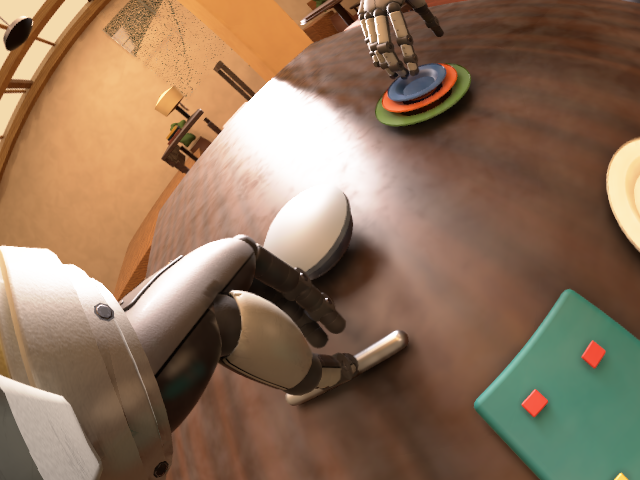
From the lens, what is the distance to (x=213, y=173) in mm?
705

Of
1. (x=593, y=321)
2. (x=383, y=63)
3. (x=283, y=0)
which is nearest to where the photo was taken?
(x=593, y=321)

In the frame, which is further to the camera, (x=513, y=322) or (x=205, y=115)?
(x=205, y=115)

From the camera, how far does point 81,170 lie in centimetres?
416.5

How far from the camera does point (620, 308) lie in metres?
0.08

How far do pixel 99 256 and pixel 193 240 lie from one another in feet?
21.79

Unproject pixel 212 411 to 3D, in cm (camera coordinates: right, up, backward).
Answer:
(-10.8, -17.3, -23.2)

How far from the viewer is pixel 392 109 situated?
0.27 m

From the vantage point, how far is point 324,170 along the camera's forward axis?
33.0 centimetres

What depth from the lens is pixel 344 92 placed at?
1.417ft

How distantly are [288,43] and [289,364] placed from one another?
5.598ft

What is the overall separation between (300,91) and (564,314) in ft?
2.19

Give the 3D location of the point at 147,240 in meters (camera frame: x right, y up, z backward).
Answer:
(-2.396, -0.007, -3.397)

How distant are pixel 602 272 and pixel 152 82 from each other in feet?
19.98

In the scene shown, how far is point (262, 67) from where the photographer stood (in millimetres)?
1418

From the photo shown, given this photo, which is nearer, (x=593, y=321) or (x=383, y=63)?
(x=593, y=321)

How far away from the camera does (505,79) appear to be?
0.689 feet

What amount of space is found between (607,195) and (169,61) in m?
6.08

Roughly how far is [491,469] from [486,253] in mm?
126

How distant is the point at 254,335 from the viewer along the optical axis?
0.07 m

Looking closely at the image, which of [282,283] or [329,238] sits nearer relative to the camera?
[282,283]

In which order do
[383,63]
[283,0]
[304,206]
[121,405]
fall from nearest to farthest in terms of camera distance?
[121,405]
[304,206]
[383,63]
[283,0]

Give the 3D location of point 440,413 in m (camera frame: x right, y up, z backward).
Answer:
(0.065, -0.094, -0.122)
